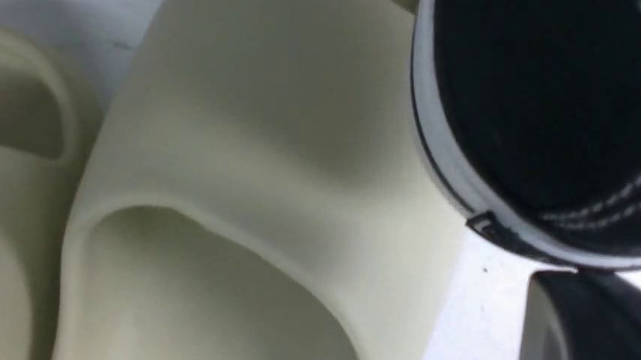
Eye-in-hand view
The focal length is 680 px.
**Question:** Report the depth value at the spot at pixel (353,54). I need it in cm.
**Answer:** 17.3 centimetres

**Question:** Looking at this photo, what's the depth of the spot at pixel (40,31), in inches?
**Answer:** 9.4 inches

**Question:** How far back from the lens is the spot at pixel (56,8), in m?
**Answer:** 0.238 metres

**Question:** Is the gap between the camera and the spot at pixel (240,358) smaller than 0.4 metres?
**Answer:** yes

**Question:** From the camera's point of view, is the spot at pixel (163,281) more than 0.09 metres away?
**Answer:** yes

